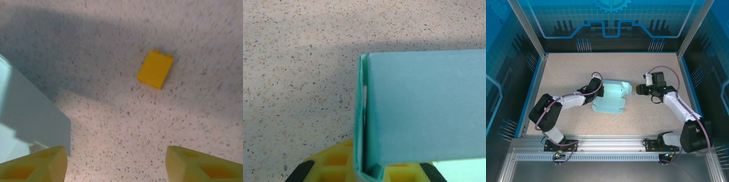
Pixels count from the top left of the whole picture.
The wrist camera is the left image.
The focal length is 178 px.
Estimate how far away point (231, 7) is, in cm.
21.7
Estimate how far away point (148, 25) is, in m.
0.241
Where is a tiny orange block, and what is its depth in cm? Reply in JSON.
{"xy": [155, 69], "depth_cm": 21.1}
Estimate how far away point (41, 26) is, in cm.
29.3
